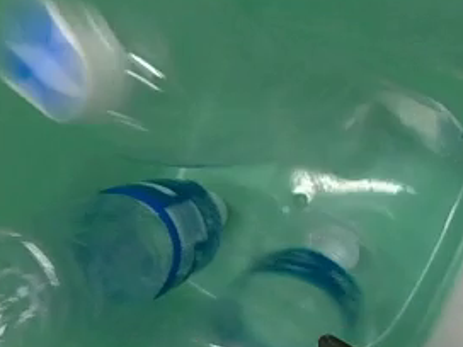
| the blue label at (36, 56) aperture needed | 3.0cm |
| depth at the blue label at (36, 56) | 25.1cm |
